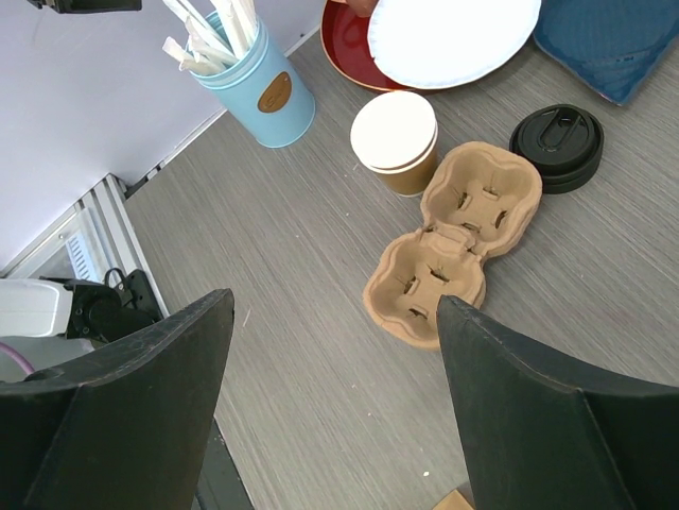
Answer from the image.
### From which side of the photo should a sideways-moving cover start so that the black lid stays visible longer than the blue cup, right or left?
left

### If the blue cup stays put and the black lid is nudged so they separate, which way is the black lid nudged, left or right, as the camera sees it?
right

